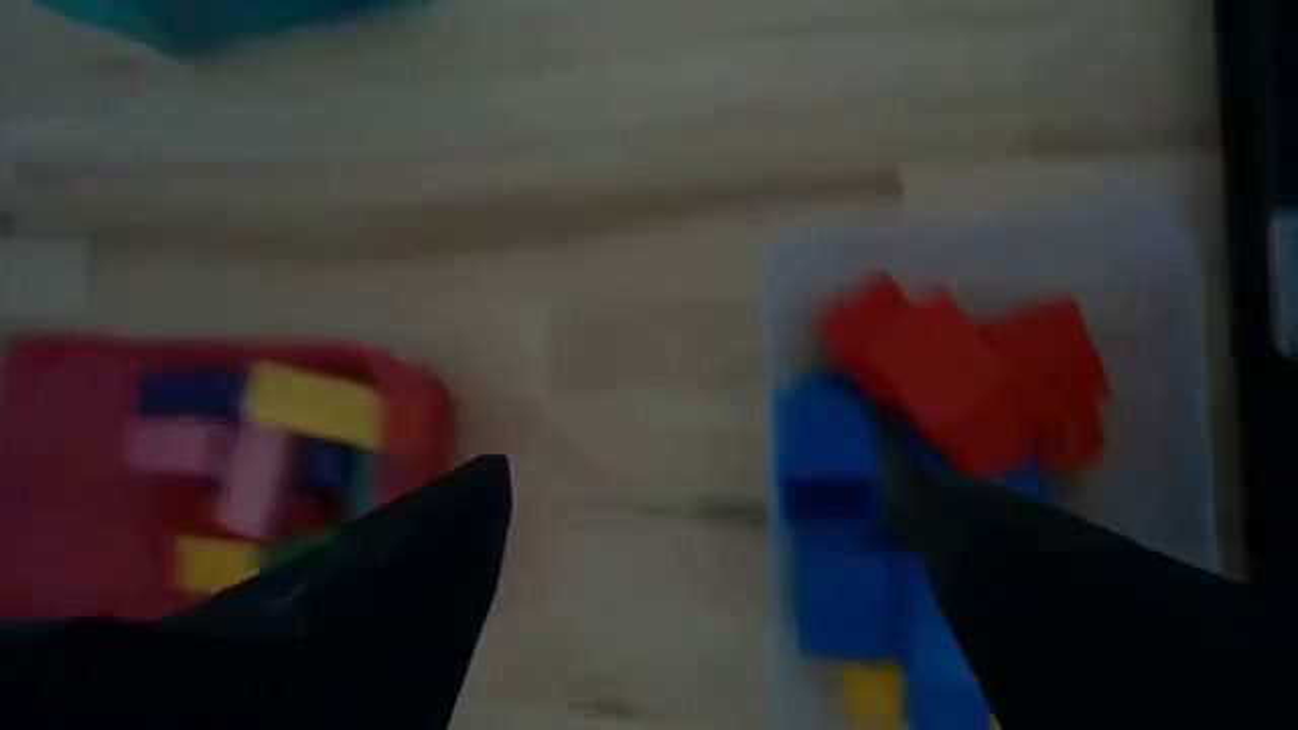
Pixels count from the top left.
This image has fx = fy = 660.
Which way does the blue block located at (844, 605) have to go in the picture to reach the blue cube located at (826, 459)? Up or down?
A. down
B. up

B.

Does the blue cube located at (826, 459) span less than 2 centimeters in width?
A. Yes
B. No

B.

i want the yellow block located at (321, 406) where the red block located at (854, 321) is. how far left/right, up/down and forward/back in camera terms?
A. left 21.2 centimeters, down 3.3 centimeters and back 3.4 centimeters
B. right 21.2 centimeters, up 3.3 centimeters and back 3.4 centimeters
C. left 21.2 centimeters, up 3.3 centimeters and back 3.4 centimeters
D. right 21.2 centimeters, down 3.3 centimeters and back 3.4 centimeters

B.

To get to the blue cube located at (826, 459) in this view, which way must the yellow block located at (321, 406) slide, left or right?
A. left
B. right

B.

